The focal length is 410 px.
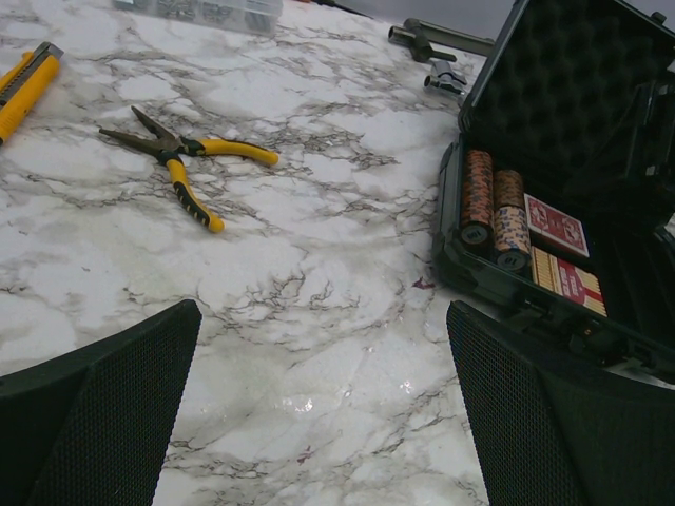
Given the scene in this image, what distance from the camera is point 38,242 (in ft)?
1.024

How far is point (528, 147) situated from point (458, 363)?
1.582ft

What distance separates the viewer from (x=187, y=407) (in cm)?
29.1

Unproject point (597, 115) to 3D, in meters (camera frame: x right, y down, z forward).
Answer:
(0.337, -0.188, 0.538)

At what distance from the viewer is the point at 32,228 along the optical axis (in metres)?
0.316

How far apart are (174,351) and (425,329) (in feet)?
0.998

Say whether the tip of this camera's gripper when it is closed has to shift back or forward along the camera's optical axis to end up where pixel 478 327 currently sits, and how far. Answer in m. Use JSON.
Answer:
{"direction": "back", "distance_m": 0.029}

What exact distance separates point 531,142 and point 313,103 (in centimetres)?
28.6

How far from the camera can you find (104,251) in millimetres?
327

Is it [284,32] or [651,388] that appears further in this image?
[284,32]

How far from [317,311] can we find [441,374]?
0.128 m

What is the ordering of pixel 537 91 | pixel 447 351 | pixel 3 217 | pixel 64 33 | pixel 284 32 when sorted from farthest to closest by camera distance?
pixel 284 32
pixel 537 91
pixel 64 33
pixel 447 351
pixel 3 217

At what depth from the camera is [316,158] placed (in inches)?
18.33

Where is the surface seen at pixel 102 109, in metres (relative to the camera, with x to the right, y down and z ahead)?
(-0.231, -0.145, 0.397)

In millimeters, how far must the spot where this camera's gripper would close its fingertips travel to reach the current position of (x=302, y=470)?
201

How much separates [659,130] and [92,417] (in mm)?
482

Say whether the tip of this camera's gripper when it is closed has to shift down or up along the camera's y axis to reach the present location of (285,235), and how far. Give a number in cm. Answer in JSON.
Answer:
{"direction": "up", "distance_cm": 4.0}

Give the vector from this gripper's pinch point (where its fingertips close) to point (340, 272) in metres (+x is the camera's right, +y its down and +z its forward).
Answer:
(0.006, -0.005, 0.248)

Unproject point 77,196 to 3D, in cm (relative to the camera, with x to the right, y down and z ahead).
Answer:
(-22.0, -5.1, 34.2)

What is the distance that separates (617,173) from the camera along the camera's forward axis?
395 mm

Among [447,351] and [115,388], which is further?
[447,351]

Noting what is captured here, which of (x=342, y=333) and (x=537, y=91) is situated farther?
(x=537, y=91)

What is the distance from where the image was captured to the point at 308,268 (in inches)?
15.23

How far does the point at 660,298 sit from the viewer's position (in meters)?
0.496

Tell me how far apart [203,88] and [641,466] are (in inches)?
19.64

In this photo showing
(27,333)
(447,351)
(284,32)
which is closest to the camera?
(27,333)

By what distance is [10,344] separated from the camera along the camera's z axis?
0.896 feet
